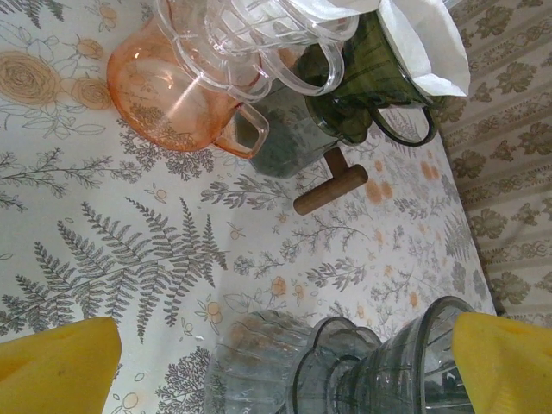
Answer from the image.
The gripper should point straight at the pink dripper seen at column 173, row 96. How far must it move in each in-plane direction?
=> Left 97 mm and up 31 mm.
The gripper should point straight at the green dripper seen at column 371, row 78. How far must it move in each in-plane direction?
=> Right 63 mm and up 51 mm.
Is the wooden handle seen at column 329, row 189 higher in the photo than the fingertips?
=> Yes.
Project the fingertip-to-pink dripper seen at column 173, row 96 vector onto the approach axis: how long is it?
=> 244 mm.
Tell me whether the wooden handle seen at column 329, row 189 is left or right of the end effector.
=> Right.
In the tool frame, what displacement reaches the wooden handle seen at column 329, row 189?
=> Right 44 mm, down 49 mm and forward 218 mm.
